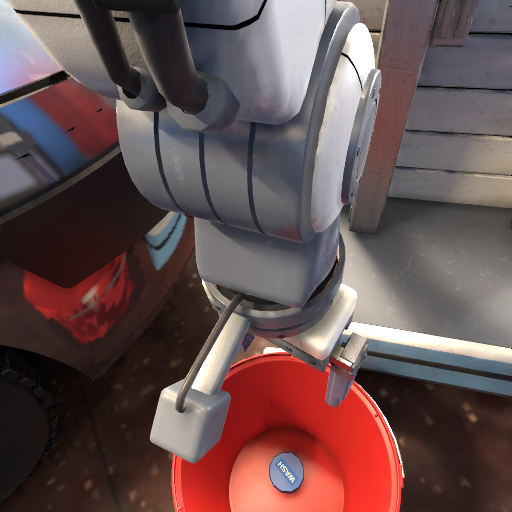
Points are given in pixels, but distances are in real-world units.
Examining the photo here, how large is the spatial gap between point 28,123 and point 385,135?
1.533 feet

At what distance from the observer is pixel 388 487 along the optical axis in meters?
0.455

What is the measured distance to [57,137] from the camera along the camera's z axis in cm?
32.3

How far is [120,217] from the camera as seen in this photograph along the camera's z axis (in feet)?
1.294

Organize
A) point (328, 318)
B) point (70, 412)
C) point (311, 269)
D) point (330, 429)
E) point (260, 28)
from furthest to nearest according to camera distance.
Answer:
1. point (70, 412)
2. point (330, 429)
3. point (328, 318)
4. point (311, 269)
5. point (260, 28)

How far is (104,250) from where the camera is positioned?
401 mm

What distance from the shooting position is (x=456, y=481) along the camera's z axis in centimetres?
65.5

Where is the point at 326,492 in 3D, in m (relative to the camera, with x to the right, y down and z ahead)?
(0.123, 0.414, 0.655)

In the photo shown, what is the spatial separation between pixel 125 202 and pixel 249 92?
1.164ft

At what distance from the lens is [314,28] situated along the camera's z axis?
7.3 cm

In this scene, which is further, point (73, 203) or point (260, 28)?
point (73, 203)

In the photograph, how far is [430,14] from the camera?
1.427 ft

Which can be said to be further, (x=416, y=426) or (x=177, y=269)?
(x=416, y=426)

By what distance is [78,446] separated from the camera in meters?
0.737

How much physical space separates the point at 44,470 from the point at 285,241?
82.1 cm

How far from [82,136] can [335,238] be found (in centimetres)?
28.2

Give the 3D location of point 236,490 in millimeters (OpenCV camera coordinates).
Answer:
(-35, 418, 667)

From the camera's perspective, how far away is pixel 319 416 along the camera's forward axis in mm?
645

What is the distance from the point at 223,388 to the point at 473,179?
1.954 ft

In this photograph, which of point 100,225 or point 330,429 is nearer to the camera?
point 100,225

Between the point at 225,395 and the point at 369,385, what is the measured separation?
0.686 metres

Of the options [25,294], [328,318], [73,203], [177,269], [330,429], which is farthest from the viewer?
[330,429]

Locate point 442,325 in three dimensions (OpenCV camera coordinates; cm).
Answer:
(30.0, 11.2, 60.2)
